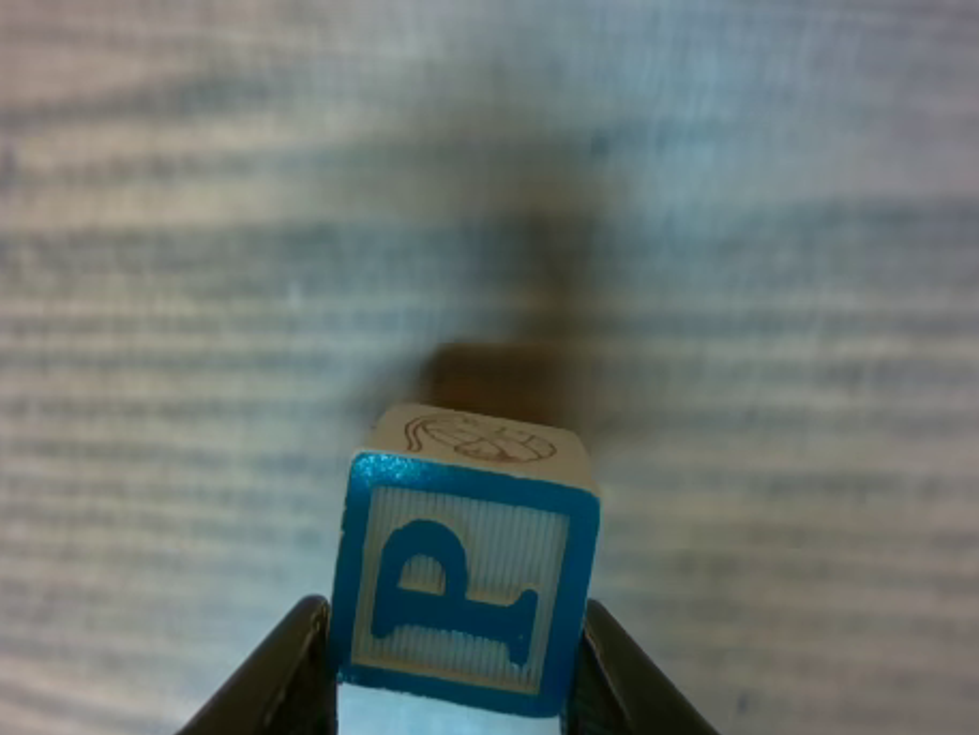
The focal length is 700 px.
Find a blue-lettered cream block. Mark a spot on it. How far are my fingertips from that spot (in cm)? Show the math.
Where the fingertips would meet: pixel (446, 638), depth ≈ 9.5 cm
Blue-lettered cream block: pixel (470, 502), depth ≈ 7.8 cm
Forward = object depth − fingertip depth = 7.8 − 9.5 = -1.7 cm
Right of the fingertips ≈ 0.3 cm
Down from the fingertips ≈ -2.1 cm
Straight-line distance = √(forward² + right² + down²) = √((-1.7)² + 0.3² + (-2.1)²) = 2.7 cm
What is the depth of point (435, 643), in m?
0.080
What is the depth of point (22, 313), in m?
0.126
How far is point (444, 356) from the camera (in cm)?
11.9
